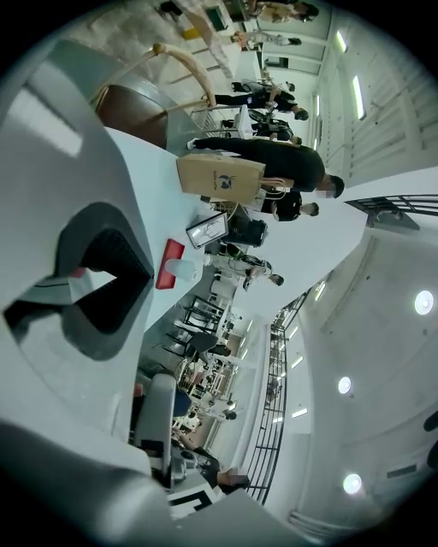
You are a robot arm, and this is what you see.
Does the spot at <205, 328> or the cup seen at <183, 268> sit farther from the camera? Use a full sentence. Of the spot at <205, 328> and the cup seen at <183, 268>, the one sitting further away is the spot at <205, 328>.
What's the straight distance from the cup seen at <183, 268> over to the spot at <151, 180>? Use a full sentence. The distance separating the cup seen at <183, 268> and the spot at <151, 180> is roughly 0.30 m.
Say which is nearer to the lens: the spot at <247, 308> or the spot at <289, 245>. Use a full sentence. Between the spot at <247, 308> and the spot at <289, 245>, the one that comes first in depth is the spot at <289, 245>.
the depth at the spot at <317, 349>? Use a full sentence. From the lens, the spot at <317, 349> is about 3.81 m away.
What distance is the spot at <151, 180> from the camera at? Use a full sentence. From where the picture was taken, the spot at <151, 180> is about 0.29 m away.
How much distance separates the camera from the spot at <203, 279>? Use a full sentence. The estimated depth of the spot at <203, 279> from the camera is 2.76 m.
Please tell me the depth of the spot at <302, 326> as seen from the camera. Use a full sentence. Seen from the camera, the spot at <302, 326> lies at a depth of 4.80 m.
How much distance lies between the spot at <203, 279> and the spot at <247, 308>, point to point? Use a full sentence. The real-world distance between the spot at <203, 279> and the spot at <247, 308> is approximately 1.86 m.
